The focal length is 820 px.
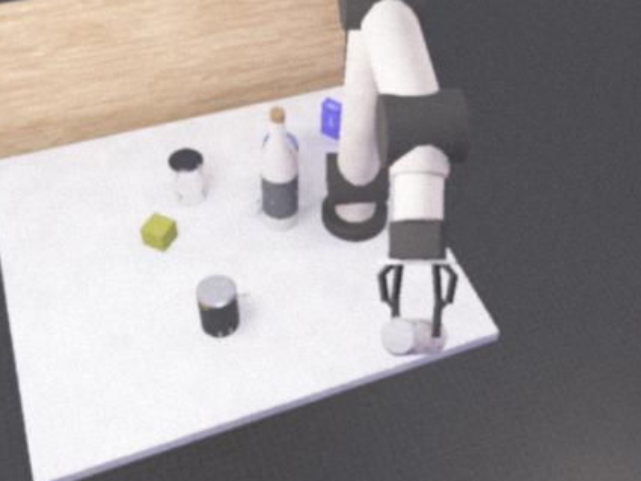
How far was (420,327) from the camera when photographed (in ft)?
3.634

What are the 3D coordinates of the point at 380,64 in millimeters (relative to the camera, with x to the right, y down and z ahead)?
(88, -257, 1185)

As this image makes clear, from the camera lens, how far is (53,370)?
151.9 cm

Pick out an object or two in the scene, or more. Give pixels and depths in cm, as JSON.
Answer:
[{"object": "bottle", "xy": [279, 177], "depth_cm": 161.0}, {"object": "cube", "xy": [159, 232], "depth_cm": 166.3}, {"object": "can", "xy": [217, 305], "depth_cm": 148.3}]

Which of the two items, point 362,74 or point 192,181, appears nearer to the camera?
point 362,74

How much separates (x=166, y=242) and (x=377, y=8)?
720 mm

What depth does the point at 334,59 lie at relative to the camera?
81.27 inches

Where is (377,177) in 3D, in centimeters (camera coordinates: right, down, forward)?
(11.4, -12.6, 161.9)

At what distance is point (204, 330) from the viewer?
1.562 metres

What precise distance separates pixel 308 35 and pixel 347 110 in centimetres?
60.1

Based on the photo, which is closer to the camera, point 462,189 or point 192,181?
point 192,181

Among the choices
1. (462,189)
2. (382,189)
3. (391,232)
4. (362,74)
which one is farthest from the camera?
(462,189)

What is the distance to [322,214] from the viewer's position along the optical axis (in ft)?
5.698

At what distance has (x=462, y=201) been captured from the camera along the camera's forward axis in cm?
290.4

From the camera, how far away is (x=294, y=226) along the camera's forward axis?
174.5 centimetres

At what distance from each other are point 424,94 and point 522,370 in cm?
150.5

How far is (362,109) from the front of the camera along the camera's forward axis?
141.6cm

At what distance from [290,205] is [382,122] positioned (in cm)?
54.9
